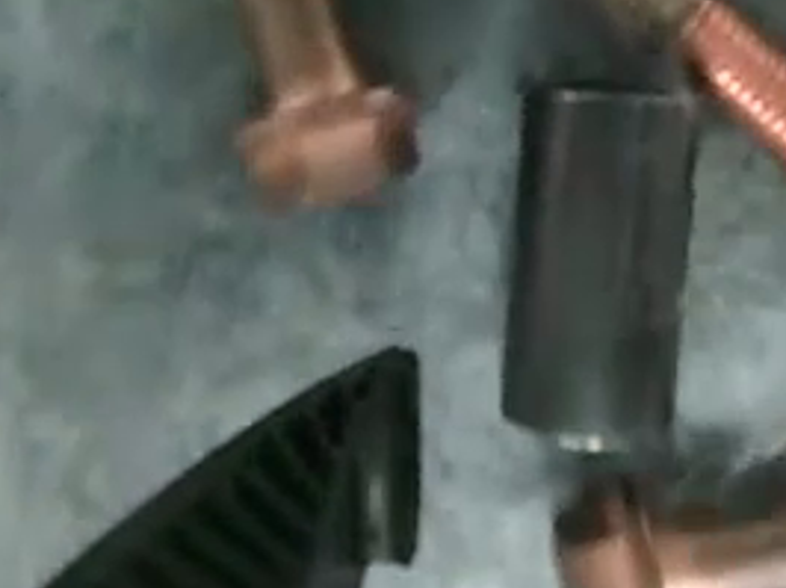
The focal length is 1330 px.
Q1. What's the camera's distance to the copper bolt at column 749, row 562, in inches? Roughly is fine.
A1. The camera is 5 in from the copper bolt at column 749, row 562.

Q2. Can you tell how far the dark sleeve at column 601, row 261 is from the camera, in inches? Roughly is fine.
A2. Roughly 5 in.

